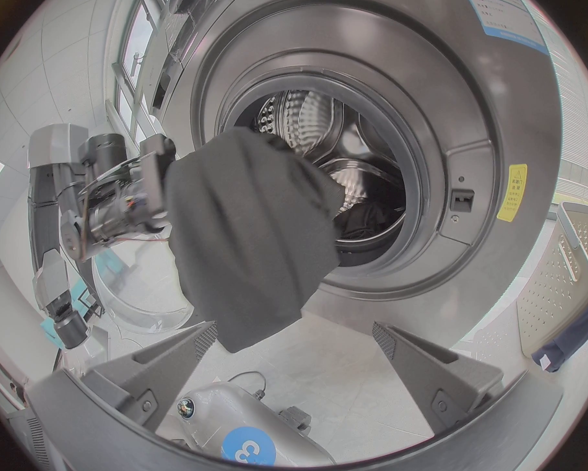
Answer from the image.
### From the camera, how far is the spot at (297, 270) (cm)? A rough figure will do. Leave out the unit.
13

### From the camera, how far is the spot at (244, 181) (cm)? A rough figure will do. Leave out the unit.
12

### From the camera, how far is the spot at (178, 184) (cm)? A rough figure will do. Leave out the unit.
10

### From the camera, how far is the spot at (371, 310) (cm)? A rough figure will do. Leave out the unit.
33

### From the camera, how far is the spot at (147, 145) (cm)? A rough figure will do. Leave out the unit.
13

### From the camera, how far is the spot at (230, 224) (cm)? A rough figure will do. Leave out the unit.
11

